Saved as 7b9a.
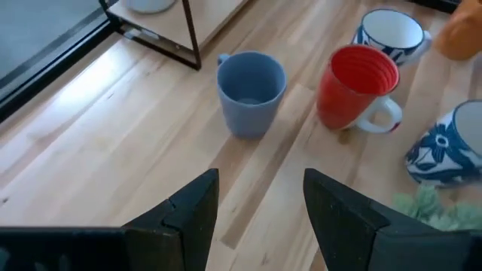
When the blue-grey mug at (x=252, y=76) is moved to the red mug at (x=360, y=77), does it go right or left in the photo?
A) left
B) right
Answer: B
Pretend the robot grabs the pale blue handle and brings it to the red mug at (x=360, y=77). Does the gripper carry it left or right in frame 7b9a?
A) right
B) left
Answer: A
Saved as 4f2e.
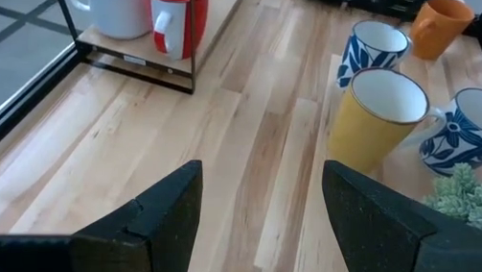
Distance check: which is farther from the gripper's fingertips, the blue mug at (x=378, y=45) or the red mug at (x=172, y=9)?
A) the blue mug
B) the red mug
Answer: A
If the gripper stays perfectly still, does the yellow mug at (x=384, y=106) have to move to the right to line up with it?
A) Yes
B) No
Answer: B
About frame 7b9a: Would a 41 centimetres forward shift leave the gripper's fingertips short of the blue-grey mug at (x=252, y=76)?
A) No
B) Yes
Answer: A
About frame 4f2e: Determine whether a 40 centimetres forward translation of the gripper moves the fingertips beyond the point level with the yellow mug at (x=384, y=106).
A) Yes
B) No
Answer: A
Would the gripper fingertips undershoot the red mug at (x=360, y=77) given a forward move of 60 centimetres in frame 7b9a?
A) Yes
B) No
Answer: B
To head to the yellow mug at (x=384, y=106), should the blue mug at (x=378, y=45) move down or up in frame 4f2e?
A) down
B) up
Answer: A
